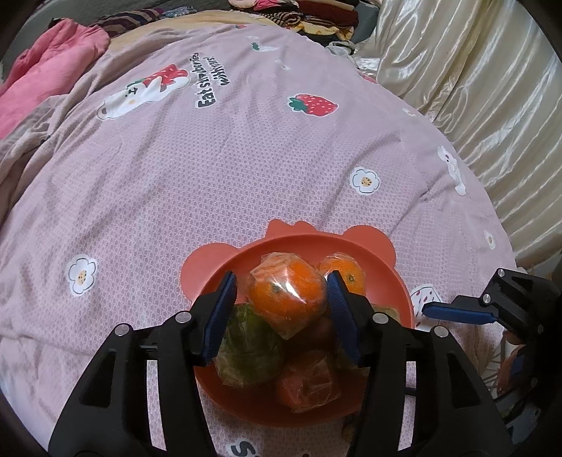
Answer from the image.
Q: Is the wrapped green fruit @ (251,346) in excess of 7 inches from the lens?
A: no
Q: does the orange bear-eared bowl @ (397,292) exceed 10 inches in distance from the camera
A: no
Q: What's farther from the viewpoint: the surface at (300,100) or the surface at (381,174)?
A: the surface at (300,100)
Q: Between the wrapped green fruit @ (251,346) and the orange bear-eared bowl @ (397,292), what's the distance? Give it in inches.
A: ~4.3 inches
Q: how far away is the surface at (202,222) from the camera in this shot
Give it in inches.
A: ~6.2 inches
Q: how far away is the surface at (337,47) from the surface at (381,174)
Give it in inches.
A: ~54.7 inches
Q: Give me the range from the camera to the surface at (197,122). Give it in inches.
A: ~8.2 inches
